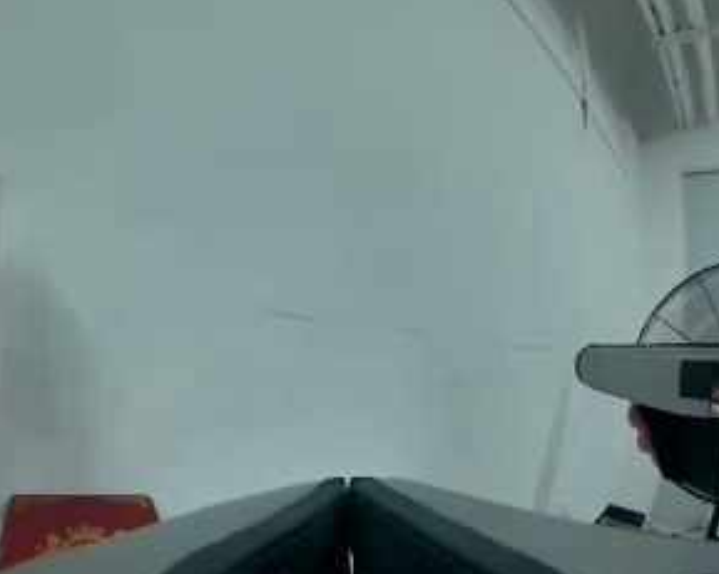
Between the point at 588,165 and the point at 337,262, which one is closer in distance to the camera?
the point at 337,262

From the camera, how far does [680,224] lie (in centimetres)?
193.6

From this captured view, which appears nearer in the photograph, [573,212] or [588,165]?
[573,212]

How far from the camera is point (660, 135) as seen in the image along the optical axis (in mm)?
2072

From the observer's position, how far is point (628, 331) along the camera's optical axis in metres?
1.810

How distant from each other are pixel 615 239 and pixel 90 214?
1.967m

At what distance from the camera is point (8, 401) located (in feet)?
0.977

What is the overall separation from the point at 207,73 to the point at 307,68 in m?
0.167

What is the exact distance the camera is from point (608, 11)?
179.3 centimetres

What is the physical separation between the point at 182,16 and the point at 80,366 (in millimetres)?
463

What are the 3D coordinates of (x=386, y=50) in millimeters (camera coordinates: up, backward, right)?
(451, -655, 56)

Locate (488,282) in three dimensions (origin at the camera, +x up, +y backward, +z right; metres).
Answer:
(0.013, -0.865, 0.304)

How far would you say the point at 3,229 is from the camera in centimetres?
29.8

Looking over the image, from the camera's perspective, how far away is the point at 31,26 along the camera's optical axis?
0.952ft

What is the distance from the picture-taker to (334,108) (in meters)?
0.579

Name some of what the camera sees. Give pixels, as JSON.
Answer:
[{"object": "fan", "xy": [717, 309]}]

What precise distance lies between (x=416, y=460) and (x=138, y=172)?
69.2 centimetres

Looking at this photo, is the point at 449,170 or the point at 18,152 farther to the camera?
the point at 449,170
